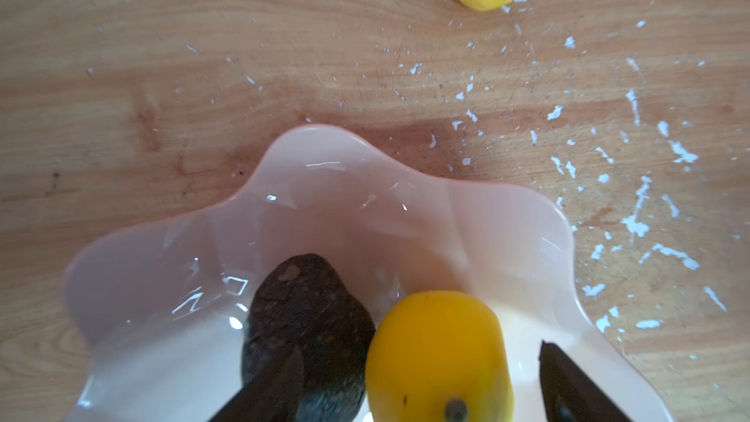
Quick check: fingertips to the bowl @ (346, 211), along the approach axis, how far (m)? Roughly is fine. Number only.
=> 0.06
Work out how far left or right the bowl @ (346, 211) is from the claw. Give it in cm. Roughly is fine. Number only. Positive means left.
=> 3
